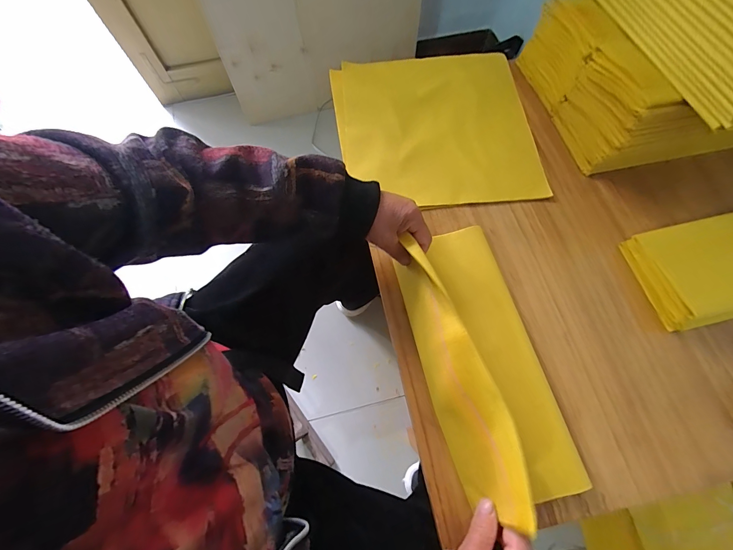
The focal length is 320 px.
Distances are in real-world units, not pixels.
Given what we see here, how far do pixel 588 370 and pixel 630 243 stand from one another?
18.0 centimetres

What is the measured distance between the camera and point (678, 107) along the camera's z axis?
387 mm

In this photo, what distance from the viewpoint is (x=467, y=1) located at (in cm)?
106.1

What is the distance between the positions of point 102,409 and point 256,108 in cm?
112.8

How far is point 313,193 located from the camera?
0.328 m

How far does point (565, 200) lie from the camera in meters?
0.472

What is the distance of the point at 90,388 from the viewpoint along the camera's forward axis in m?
0.164

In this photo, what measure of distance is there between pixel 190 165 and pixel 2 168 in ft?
0.413

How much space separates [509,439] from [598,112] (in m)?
0.450

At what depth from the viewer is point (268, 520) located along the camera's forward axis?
25.7 centimetres

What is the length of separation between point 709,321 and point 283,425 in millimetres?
513

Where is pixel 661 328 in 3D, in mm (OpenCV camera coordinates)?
(373, 68, 402)

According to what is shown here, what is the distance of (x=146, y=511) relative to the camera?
184 millimetres

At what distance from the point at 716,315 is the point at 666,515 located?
351 mm

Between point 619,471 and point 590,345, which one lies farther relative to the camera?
point 590,345

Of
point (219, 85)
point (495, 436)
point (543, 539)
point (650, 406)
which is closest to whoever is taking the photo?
point (495, 436)

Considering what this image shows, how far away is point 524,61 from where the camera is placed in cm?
56.7

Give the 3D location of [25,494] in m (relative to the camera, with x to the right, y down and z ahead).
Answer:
(-0.135, 0.087, 0.126)

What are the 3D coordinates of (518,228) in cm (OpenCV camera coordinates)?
(21.7, -6.6, 45.4)

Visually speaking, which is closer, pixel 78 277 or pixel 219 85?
pixel 78 277

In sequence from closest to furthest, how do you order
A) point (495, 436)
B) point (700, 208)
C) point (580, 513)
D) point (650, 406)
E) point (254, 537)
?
1. point (254, 537)
2. point (495, 436)
3. point (580, 513)
4. point (650, 406)
5. point (700, 208)

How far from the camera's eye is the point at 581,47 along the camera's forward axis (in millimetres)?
439
